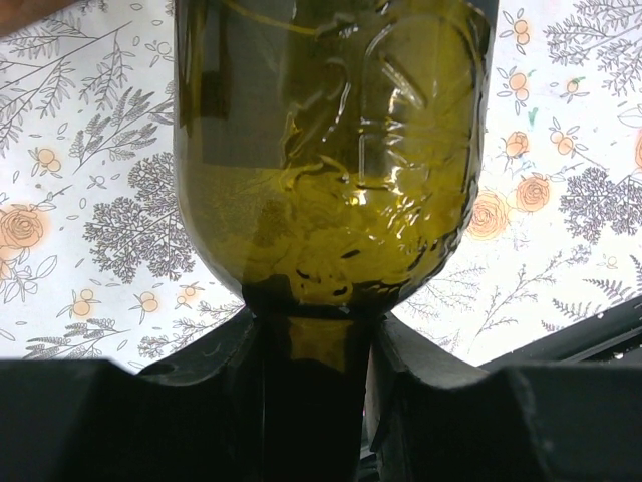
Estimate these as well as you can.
Looking at the spot at pixel <590, 198> and the spot at pixel <157, 68>, what sits nearer the lens is the spot at pixel <157, 68>.
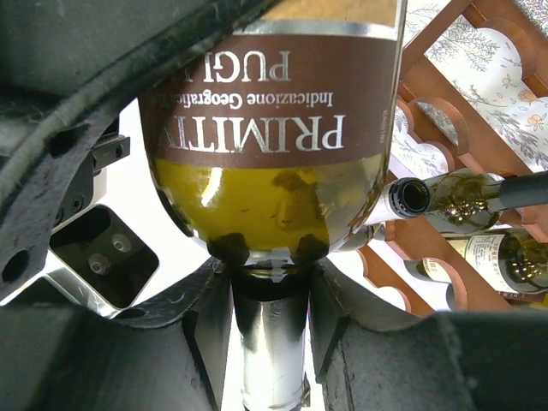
Looking at the spot at pixel <192, 78> and the spot at pixel <510, 44>, what sits nearer the lens is the spot at pixel <192, 78>.
